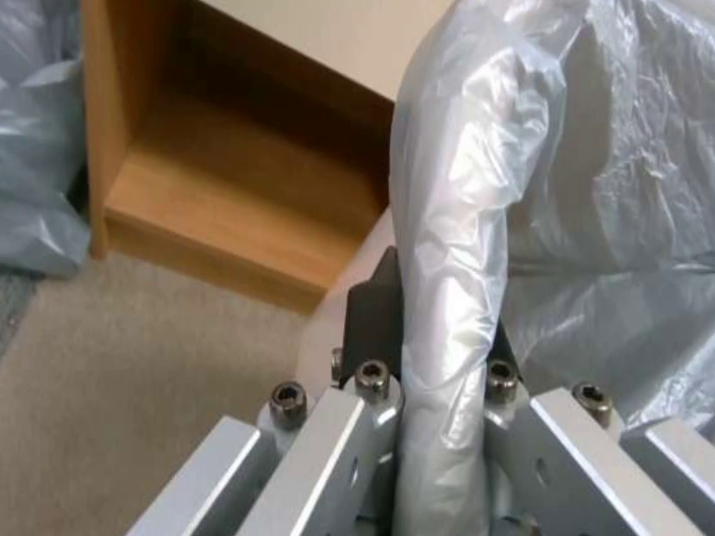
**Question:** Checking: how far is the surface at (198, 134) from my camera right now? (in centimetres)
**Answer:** Seen from the camera, the surface at (198, 134) lies at a depth of 55.0 centimetres.

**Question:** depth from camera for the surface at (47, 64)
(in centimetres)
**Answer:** In camera coordinates, the surface at (47, 64) has a depth of 39.9 centimetres.

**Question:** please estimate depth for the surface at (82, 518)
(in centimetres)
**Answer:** The estimated depth of the surface at (82, 518) from the camera is 37.0 centimetres.

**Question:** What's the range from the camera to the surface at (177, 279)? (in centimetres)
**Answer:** The surface at (177, 279) lies at roughly 51.1 centimetres from the camera.

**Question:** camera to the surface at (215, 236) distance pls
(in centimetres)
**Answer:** The z-distance from the camera to the surface at (215, 236) is 48.7 centimetres.

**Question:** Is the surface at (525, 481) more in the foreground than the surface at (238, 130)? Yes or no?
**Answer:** Yes

